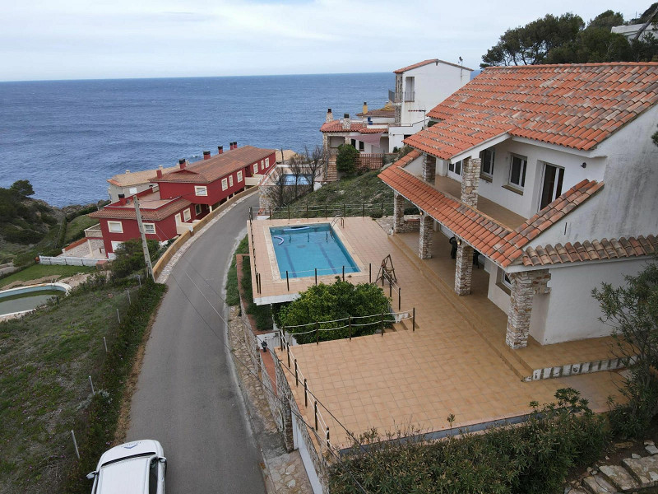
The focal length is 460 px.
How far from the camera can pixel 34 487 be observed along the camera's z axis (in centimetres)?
1320

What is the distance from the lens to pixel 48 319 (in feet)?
84.5

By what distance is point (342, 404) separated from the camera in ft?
38.2

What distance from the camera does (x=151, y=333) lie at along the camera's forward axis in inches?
896

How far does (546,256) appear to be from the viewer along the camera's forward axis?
1187 centimetres

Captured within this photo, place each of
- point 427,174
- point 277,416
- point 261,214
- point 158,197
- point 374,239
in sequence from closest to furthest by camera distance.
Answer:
point 277,416, point 427,174, point 374,239, point 261,214, point 158,197

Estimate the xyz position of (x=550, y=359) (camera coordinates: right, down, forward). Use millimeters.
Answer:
(6022, 3050, 12562)

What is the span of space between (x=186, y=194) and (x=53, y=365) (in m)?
30.8

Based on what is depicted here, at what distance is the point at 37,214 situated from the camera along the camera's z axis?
2653 inches

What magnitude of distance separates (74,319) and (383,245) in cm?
1682

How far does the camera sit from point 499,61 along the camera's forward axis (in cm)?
5103

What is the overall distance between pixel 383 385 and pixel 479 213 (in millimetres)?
6153

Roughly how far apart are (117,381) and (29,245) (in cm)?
5269

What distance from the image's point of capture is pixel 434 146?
16688mm

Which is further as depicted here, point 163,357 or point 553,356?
point 163,357

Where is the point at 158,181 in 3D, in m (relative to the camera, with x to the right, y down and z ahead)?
(-17.97, -6.88, 48.69)

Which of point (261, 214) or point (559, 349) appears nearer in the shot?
point (559, 349)

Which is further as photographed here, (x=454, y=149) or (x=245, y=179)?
(x=245, y=179)

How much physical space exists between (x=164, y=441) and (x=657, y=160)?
658 inches

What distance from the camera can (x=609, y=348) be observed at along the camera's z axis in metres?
12.9

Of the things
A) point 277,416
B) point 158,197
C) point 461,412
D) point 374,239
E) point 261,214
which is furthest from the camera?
point 158,197

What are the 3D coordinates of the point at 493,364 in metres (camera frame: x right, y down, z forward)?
(4.64, 3.30, 13.00)

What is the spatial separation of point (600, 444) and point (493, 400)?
8.04ft
